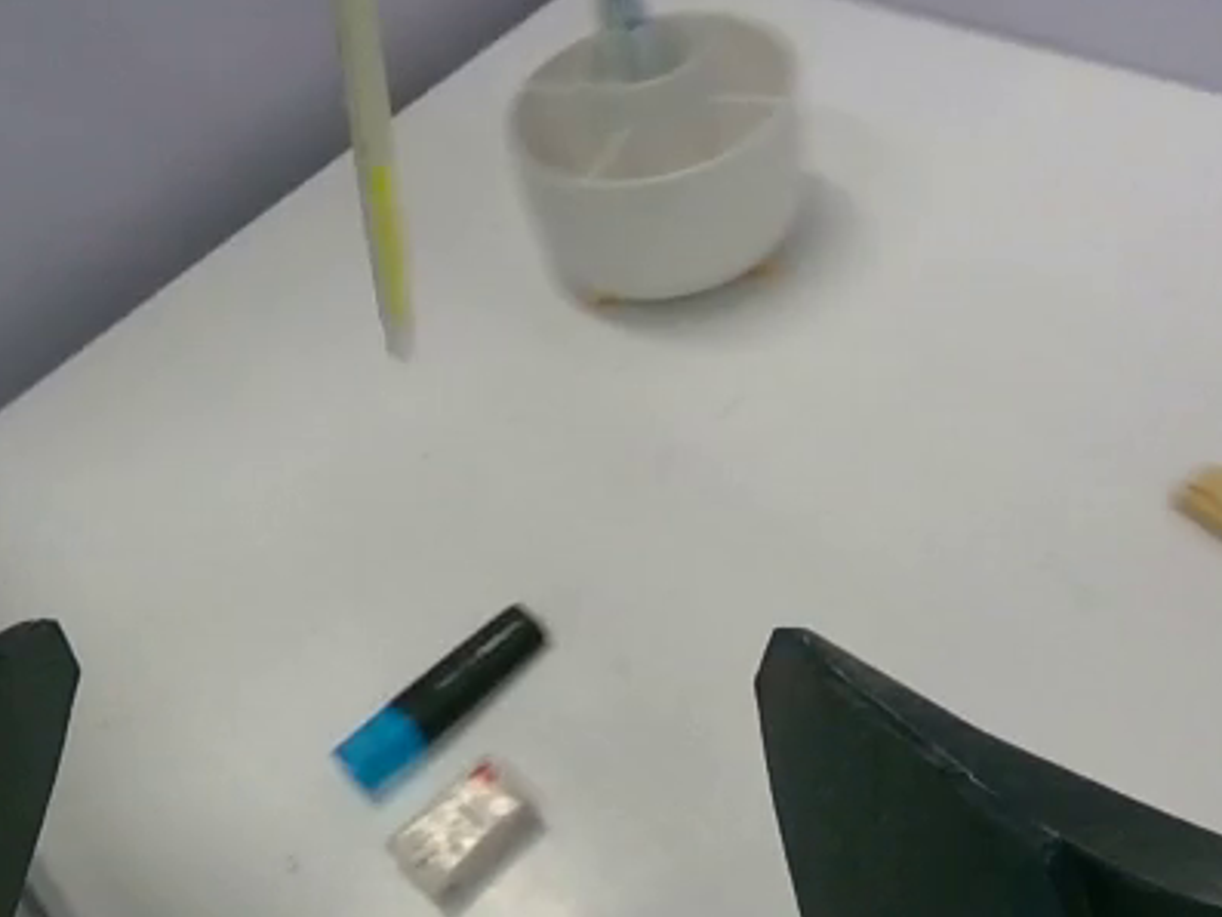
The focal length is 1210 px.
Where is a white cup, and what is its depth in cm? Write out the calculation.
Pixel: (660, 155)
Opposite edges: (649, 30), (667, 297)
Size in pixels = √((667 − 649)² + (297 − 30)²) = 268 px
True size ≈ 13.4 cm
Depth = focal length × true size / size in pixels = 1210 × 13.4 / 268 = 60.5 cm
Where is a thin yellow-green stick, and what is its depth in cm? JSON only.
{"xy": [364, 112], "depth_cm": 28.5}
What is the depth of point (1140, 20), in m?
0.646
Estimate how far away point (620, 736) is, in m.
0.497
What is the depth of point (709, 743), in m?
0.485
